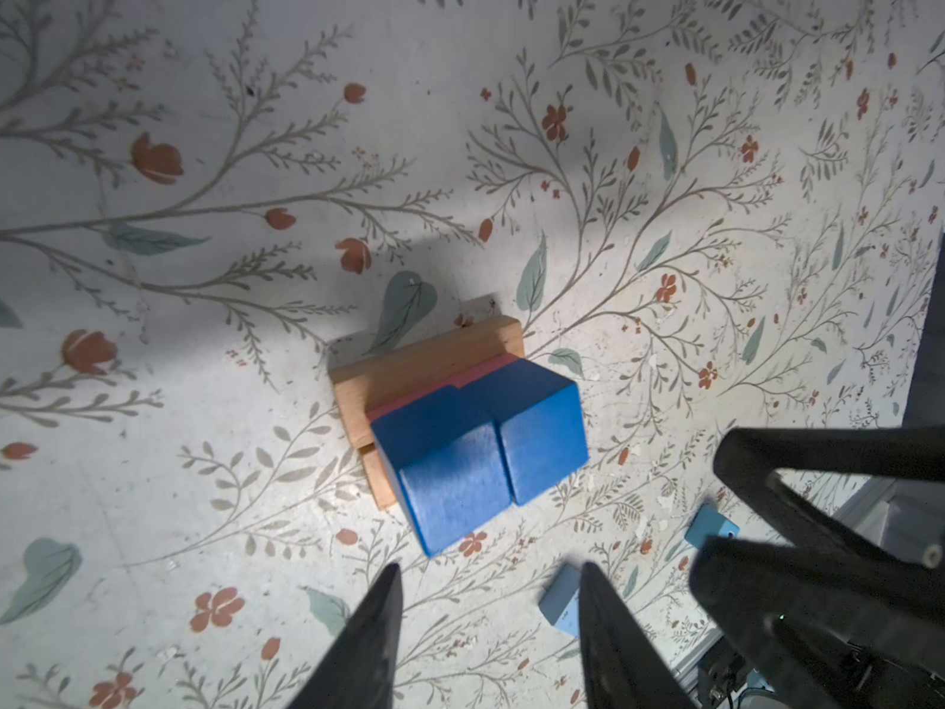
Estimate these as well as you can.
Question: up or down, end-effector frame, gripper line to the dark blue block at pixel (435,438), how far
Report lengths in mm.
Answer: up 20

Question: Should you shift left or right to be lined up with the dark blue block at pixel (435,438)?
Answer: left

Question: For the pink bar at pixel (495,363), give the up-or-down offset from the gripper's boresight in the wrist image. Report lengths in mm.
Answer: up 17

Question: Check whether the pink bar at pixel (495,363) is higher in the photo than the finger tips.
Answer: yes

